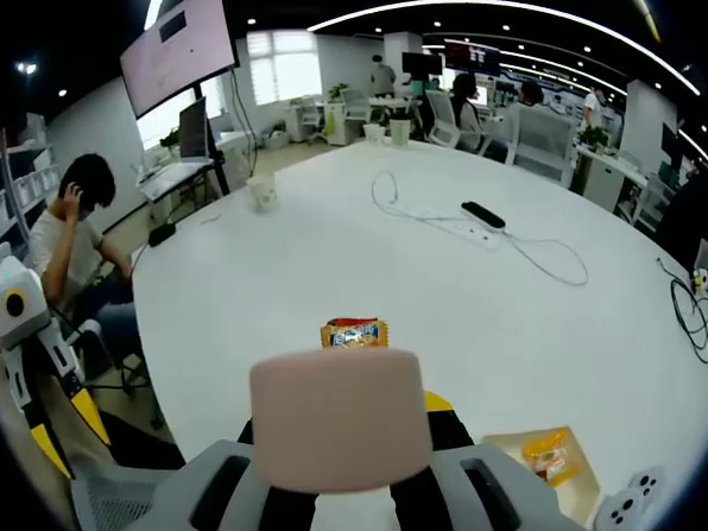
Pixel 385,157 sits 85 cm from the camera.
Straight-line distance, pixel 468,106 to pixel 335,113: 247 cm.
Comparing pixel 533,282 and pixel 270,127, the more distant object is pixel 270,127.
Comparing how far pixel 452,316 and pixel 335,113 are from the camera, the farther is pixel 335,113.
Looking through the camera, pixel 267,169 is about 317 cm away.
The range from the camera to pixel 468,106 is 153 cm.
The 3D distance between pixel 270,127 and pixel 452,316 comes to 508 cm.
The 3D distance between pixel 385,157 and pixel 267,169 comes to 283 cm.
